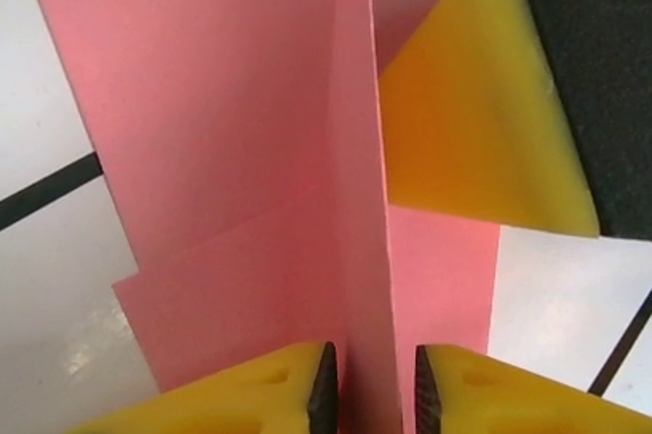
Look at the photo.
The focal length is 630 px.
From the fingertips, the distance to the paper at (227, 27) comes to 0.071 m.
